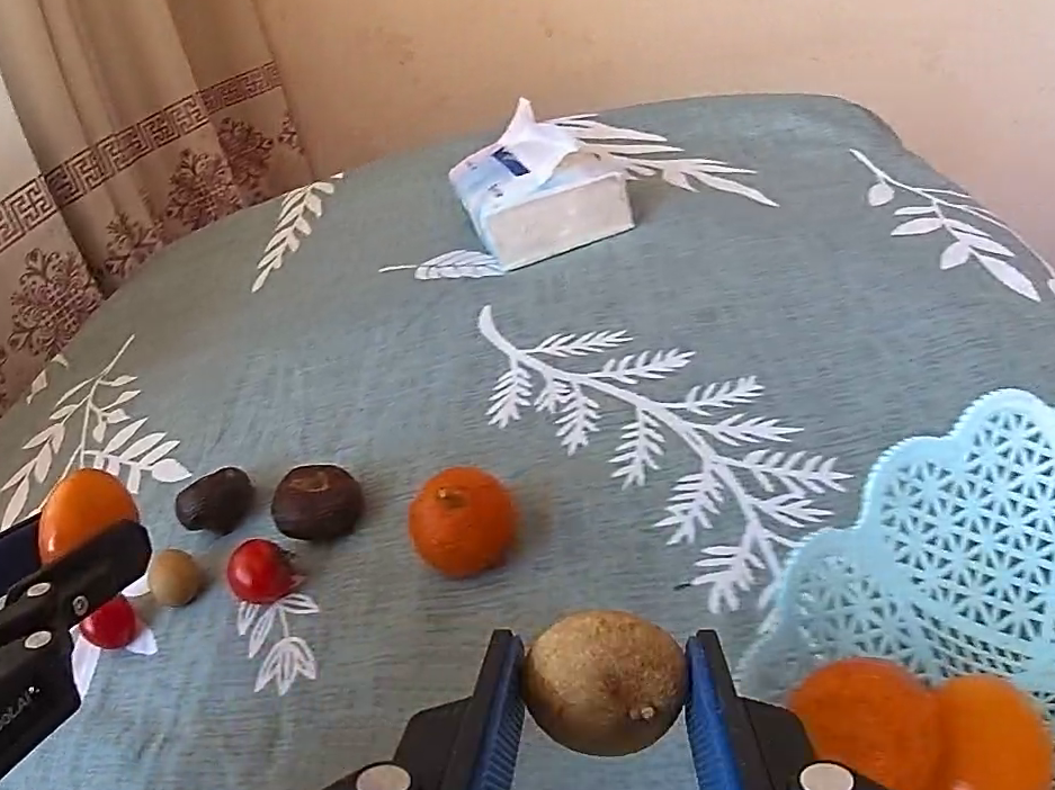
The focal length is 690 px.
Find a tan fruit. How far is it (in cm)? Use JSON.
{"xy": [602, 679], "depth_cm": 10.8}
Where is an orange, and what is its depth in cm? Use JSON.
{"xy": [865, 709], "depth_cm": 13.2}
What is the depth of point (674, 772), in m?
0.182
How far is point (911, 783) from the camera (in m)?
0.123
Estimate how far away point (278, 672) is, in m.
0.235
